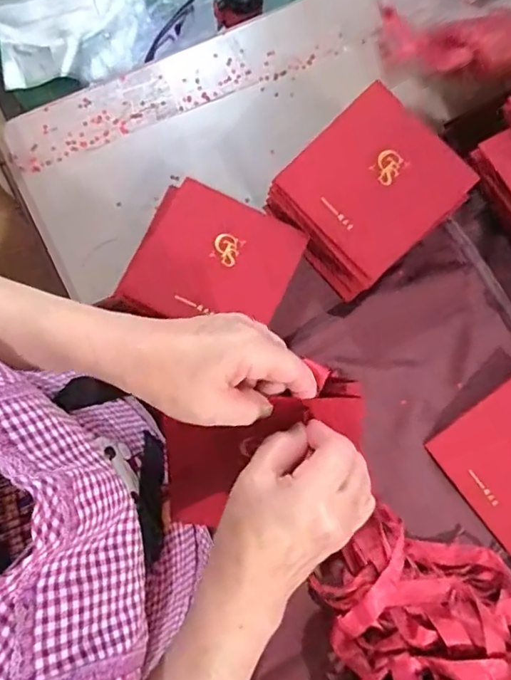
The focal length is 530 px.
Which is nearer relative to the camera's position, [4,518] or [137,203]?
[4,518]

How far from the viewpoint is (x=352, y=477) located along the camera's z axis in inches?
12.64

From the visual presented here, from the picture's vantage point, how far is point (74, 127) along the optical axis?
60.8cm

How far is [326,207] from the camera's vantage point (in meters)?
0.53

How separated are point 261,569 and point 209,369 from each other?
0.384 feet

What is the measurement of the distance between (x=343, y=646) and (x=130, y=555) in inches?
12.29

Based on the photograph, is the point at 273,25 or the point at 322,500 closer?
the point at 322,500

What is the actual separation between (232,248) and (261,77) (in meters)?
0.24

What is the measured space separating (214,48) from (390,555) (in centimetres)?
59.4

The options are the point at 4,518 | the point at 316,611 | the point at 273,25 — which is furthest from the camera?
the point at 273,25

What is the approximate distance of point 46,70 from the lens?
893 mm

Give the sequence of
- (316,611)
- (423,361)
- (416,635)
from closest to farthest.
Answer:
(416,635) → (316,611) → (423,361)

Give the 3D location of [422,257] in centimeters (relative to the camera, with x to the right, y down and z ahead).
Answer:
(18.4, -9.1, 58.7)

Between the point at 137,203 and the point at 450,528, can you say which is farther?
the point at 137,203

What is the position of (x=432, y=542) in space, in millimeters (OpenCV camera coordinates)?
(179, 205, 532)

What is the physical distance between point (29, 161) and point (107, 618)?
51.1 centimetres

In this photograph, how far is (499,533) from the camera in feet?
1.75

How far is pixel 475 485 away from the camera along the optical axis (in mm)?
538

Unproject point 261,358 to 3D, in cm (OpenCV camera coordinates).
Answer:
(0.4, 1.1, 31.1)

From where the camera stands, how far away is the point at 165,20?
2.869 ft

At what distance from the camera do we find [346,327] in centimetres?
57.1

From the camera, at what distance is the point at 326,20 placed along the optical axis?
0.64 m

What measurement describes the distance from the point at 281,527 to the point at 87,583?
0.345ft
